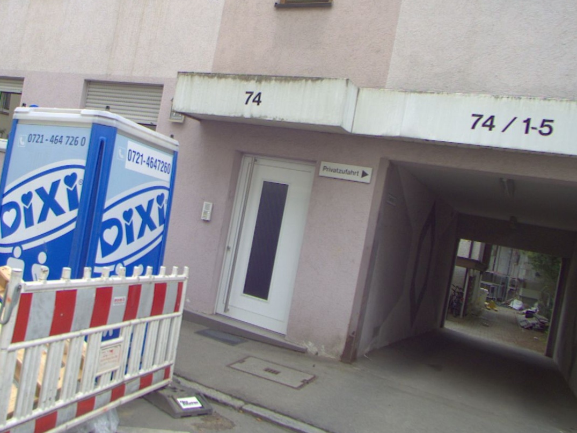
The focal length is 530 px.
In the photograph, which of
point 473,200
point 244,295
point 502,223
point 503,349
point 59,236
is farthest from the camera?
point 502,223

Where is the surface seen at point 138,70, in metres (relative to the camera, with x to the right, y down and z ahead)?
(-2.28, -2.14, 7.77)

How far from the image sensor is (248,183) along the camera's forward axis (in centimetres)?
719

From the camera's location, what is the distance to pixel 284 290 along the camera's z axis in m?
6.88

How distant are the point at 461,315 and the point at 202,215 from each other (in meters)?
16.7

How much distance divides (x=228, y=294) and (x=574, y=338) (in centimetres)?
658

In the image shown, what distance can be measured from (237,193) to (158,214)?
98.8 inches

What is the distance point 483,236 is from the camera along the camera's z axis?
14.4m

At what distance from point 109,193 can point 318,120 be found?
2.66m

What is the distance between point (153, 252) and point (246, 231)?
2466 mm

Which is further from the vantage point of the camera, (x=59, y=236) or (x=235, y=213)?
(x=235, y=213)

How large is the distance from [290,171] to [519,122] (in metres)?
2.63

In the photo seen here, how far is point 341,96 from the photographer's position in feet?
19.1

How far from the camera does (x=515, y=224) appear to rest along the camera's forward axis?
14039mm

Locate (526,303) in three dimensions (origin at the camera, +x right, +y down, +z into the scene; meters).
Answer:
(15.04, 5.35, 37.29)

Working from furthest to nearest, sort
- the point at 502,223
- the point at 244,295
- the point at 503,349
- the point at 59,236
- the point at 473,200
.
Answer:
the point at 502,223
the point at 503,349
the point at 473,200
the point at 244,295
the point at 59,236

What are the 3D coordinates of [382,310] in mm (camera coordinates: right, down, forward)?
(1261, 1248, 7681)

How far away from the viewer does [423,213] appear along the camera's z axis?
9456mm

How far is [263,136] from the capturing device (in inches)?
271

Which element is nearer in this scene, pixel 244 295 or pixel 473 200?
pixel 244 295

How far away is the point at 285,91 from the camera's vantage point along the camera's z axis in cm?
604

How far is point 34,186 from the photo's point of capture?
4202 millimetres

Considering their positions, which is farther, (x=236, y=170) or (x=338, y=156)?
(x=236, y=170)
